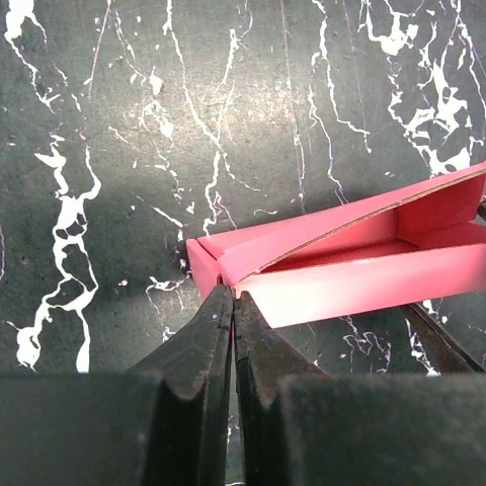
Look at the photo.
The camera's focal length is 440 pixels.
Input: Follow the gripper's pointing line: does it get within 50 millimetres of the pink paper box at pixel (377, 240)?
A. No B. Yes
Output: A.
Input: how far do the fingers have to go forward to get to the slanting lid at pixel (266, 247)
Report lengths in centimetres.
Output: 1.4 centimetres
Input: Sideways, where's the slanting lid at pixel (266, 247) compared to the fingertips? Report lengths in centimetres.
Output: right: 1.2 centimetres
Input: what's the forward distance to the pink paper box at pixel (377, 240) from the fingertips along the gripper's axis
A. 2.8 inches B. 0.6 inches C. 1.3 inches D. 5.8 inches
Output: A.
